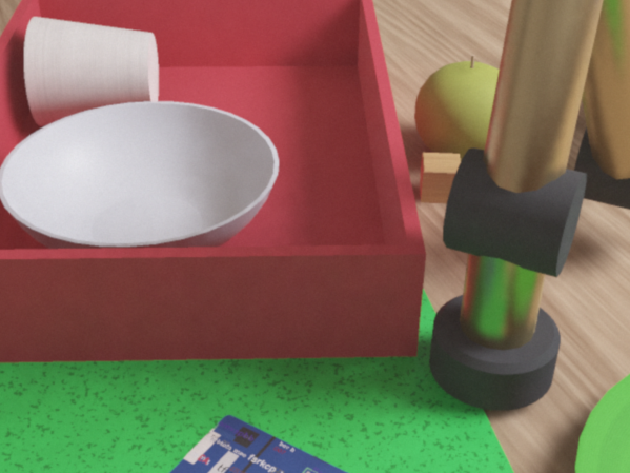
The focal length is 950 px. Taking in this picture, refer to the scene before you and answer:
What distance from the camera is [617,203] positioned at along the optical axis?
2.036 ft

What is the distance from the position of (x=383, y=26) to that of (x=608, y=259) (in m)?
0.415

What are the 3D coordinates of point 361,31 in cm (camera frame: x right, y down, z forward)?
(4.0, -17.9, 83.6)

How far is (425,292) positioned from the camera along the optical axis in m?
0.614

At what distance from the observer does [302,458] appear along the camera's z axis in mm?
498

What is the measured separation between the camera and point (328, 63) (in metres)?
0.879

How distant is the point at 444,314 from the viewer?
542 mm

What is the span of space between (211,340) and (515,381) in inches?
6.82

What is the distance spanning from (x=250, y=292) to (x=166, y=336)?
5.9 cm

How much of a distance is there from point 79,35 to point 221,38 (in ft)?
0.520

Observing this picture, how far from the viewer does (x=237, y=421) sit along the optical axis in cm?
51.9

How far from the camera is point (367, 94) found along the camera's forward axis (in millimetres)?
779

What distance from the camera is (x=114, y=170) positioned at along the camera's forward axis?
0.700 metres

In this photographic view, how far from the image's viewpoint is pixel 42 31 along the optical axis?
73.6 centimetres

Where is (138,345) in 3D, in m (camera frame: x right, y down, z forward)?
(-0.102, 0.063, 0.553)

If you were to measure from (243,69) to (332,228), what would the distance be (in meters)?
0.266

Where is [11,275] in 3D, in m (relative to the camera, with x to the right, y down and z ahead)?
(-0.166, 0.021, 0.521)
